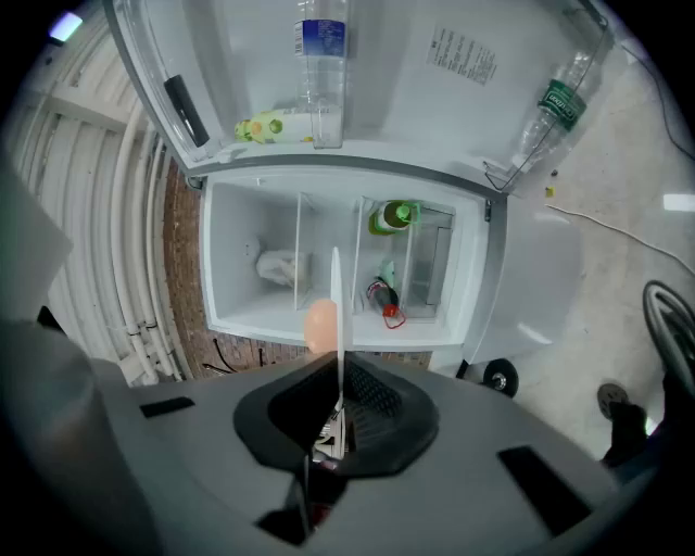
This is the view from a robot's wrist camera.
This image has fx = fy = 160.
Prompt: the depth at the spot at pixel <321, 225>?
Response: 78.5 centimetres

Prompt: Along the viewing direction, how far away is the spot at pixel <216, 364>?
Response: 119.9 centimetres

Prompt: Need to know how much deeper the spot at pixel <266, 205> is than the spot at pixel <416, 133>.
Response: 44.4 centimetres

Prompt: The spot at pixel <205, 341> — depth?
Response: 114.3 centimetres

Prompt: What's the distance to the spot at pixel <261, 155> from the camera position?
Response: 26.0 centimetres

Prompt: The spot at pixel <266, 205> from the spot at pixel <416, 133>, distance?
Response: 64.3 centimetres

